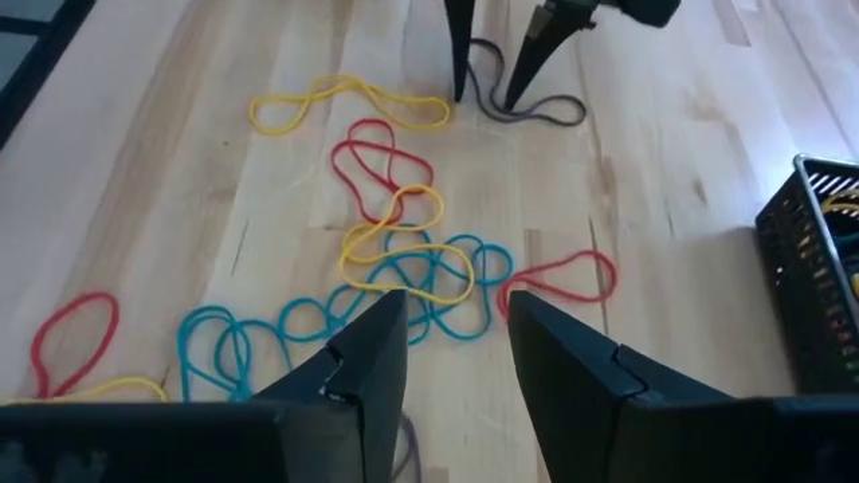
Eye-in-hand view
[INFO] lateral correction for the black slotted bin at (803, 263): right
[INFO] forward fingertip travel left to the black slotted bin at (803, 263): 0.127 m
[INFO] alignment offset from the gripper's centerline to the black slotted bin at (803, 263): right by 0.199 m, then down by 0.043 m
